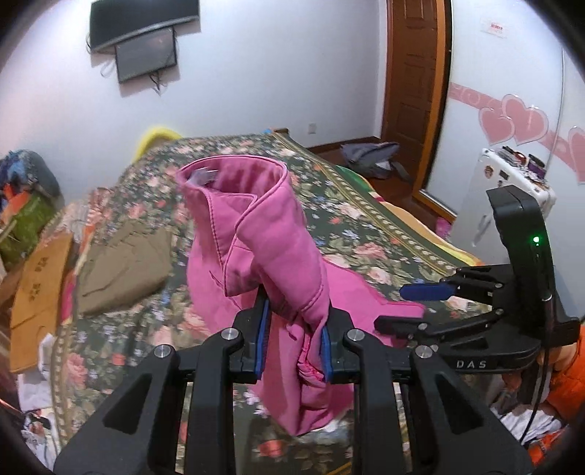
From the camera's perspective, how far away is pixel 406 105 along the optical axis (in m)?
1.696

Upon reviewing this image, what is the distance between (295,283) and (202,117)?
161.7 cm

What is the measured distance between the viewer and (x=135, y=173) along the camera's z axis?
60.6cm

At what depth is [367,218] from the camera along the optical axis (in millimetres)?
445

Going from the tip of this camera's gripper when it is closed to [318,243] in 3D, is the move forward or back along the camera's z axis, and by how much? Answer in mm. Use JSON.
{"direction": "forward", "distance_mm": 245}

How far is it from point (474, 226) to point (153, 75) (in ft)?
6.464

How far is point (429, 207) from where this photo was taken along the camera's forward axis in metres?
1.328

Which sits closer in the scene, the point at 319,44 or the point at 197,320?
the point at 197,320

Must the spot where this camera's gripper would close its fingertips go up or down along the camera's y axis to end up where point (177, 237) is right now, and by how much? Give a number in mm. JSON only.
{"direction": "up", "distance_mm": 31}

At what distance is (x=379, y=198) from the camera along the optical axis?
1.834 feet

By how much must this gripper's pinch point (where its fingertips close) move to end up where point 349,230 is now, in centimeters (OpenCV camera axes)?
(10.2, -4.5, 27.1)

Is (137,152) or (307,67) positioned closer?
(137,152)

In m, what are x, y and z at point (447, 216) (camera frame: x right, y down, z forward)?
(0.993, -0.124, 1.200)

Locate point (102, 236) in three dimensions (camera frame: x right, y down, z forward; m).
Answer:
(-0.543, 0.004, 0.466)

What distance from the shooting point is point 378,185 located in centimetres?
153.5

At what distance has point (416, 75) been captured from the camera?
1.420 meters

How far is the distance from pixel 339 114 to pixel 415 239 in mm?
1890

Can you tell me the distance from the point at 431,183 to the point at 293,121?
1189mm

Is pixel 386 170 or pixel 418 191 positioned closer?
pixel 418 191

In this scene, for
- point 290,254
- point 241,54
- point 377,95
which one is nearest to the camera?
point 290,254

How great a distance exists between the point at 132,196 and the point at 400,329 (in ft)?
2.344

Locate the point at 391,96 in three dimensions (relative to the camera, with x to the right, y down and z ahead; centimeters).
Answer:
(97.8, -140.0, 178.6)

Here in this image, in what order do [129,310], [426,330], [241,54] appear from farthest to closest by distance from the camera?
[241,54]
[129,310]
[426,330]

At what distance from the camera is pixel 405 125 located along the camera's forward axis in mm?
1812

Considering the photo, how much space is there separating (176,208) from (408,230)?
19.22 inches

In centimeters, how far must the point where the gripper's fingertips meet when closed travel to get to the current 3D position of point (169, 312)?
22.2

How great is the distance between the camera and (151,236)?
394 mm
